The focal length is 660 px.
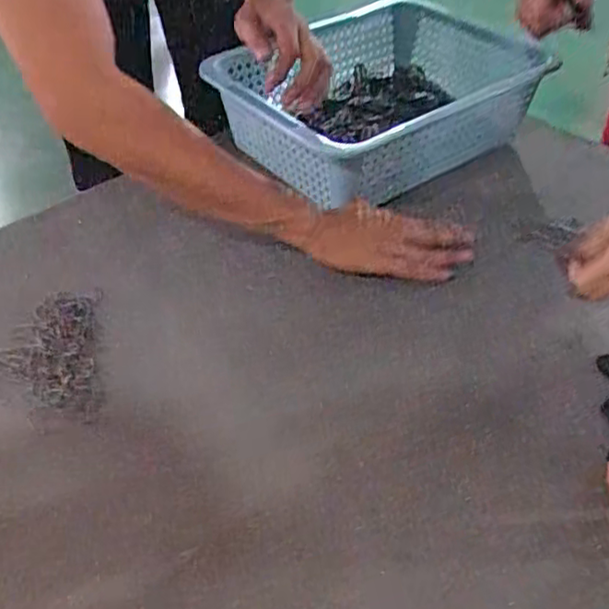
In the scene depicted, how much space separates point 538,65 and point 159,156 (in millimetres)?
447

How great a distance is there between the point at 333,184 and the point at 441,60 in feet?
1.196

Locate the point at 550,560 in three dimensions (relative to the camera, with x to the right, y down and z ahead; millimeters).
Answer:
(185, 193, 494)

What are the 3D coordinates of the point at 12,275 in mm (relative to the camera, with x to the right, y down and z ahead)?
(-358, -35, 814)

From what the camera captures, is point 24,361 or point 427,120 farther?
point 427,120

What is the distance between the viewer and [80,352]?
0.643 metres

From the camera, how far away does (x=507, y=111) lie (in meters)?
0.827

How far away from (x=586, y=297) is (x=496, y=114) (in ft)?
0.916

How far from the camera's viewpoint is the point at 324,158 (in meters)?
0.737

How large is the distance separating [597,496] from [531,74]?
0.500 meters

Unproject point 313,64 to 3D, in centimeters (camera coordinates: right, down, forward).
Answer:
(1.0, -27.7, 77.7)

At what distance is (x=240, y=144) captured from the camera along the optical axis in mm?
848

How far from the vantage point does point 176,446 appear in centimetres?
58.1

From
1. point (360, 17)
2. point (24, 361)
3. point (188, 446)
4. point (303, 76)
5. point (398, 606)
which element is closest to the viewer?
point (398, 606)

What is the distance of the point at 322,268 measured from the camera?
725mm

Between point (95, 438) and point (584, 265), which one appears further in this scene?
point (584, 265)

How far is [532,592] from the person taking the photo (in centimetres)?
47.7

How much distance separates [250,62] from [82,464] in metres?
0.535

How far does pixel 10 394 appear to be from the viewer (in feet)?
2.013

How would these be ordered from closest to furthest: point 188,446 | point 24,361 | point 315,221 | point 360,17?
point 188,446, point 24,361, point 315,221, point 360,17

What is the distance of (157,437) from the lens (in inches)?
23.26

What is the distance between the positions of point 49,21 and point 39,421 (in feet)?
1.145
